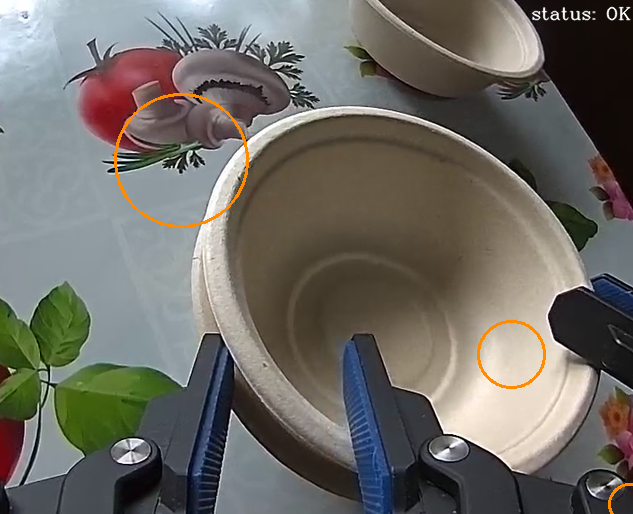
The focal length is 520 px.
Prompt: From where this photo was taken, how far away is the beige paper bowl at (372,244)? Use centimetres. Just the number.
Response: 19.3

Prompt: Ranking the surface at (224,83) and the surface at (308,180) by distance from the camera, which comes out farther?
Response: surface at (224,83)

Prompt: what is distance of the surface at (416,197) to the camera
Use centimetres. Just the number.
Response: 19.1

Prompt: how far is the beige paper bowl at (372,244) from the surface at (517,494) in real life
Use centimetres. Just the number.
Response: 12.8

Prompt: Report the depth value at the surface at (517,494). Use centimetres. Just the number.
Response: 7.2

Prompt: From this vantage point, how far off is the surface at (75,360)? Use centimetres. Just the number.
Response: 15.9

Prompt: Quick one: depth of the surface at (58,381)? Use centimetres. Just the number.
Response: 15.3

